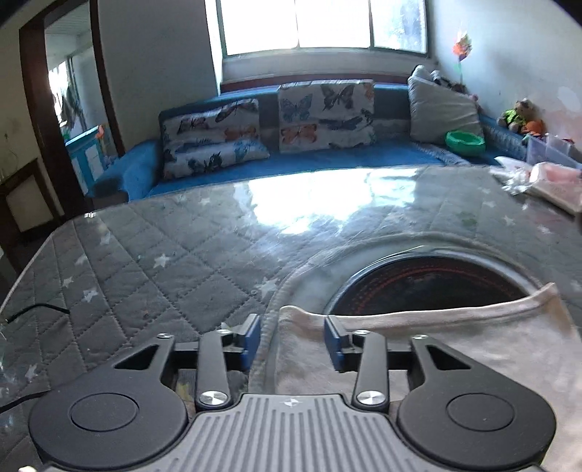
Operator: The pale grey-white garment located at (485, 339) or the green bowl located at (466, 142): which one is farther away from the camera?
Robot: the green bowl
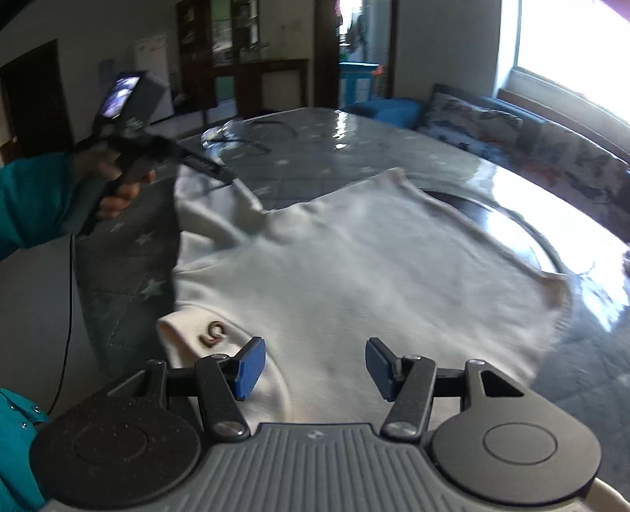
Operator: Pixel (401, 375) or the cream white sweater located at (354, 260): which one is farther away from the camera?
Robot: the cream white sweater located at (354, 260)
